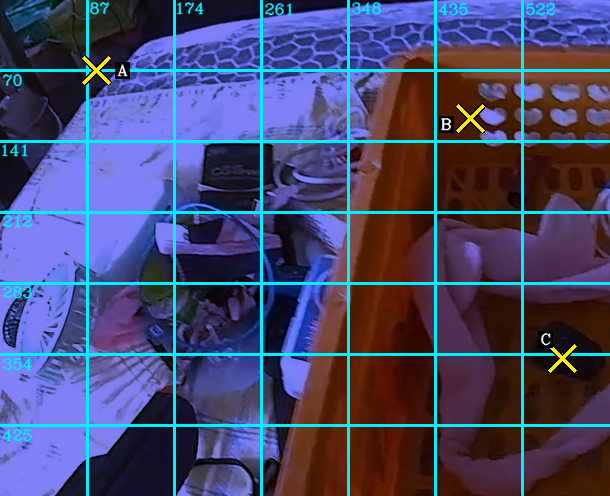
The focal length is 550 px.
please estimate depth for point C About 0.259 metres
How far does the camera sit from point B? About 0.377 metres
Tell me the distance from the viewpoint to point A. About 1.516 metres
